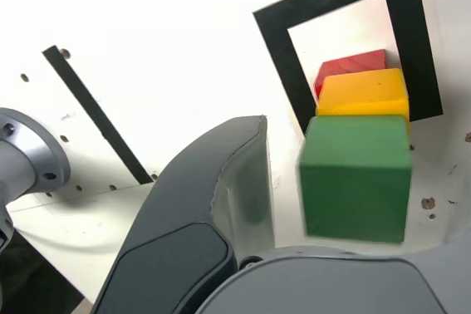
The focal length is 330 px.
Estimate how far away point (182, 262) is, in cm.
6.7
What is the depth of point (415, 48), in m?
0.199
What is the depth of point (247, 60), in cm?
23.2
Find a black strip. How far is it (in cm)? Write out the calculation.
Pixel: (52, 53)
Opposite edges: (48, 49), (147, 183)
Apparent span = √((147 − 48)² + (183 − 49)²) = 167 px
True span ≈ 15.0 cm
Depth = focal length × true span / apparent span = 330 × 15.0 / 167 = 29.6 cm
